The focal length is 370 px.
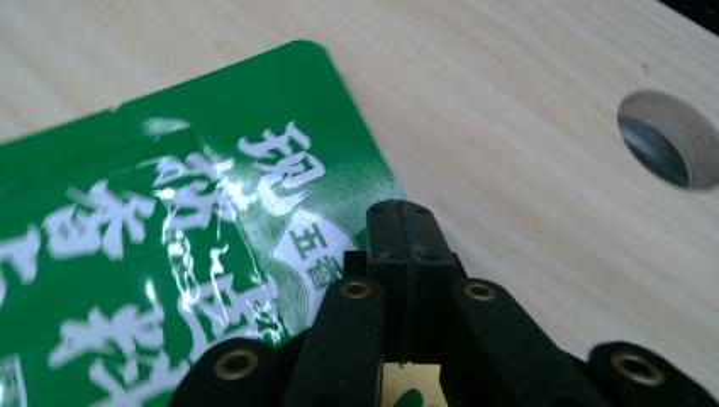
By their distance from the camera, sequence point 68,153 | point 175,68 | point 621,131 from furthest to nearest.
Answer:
point 621,131, point 175,68, point 68,153

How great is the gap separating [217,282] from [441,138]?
0.089 metres

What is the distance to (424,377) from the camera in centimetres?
8.2

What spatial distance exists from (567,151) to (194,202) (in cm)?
13.5

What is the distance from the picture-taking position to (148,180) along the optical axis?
110mm

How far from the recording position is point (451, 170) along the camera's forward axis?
0.130 metres

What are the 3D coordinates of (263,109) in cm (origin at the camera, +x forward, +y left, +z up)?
(12.5, 3.2, 3.2)

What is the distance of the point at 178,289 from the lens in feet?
0.329

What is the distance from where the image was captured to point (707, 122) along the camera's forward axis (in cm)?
16.0

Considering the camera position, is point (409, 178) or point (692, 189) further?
point (692, 189)

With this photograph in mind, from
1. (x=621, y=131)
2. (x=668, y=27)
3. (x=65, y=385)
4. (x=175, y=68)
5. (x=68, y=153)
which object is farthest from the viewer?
(x=668, y=27)

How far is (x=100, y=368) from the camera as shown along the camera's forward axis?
0.091m

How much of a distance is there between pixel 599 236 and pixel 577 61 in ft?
0.273

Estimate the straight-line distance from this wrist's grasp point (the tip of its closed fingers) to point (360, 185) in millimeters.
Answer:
17

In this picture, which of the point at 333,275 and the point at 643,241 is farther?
the point at 643,241

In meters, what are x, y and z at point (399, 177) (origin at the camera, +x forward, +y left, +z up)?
(0.126, -0.014, 0.009)

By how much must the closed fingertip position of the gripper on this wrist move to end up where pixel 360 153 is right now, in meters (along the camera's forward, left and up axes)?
(0.012, 0.008, 0.023)

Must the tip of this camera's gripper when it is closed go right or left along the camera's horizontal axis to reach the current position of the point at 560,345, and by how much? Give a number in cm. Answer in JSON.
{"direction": "right", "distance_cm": 5.2}

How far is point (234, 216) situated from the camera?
110 millimetres

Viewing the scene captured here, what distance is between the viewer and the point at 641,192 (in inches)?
5.49

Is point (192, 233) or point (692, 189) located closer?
point (192, 233)

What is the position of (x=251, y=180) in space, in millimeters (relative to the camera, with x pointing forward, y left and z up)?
(115, 33, 7)

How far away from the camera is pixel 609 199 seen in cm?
13.6

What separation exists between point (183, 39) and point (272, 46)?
3.2 cm

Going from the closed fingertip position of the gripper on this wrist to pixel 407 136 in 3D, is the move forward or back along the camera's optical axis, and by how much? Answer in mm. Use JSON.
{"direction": "forward", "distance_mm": 20}

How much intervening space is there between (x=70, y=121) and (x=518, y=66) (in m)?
0.167

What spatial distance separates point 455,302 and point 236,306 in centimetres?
6.3
